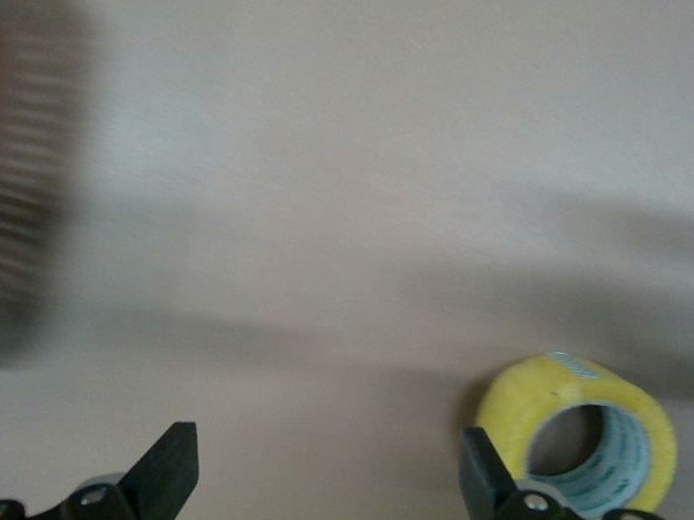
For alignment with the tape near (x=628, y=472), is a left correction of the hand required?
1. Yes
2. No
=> 2.
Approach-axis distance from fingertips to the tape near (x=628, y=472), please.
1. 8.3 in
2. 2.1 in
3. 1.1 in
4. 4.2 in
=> 4.
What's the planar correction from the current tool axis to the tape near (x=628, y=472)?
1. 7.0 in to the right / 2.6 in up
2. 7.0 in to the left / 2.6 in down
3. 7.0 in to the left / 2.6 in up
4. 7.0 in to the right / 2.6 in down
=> 4.
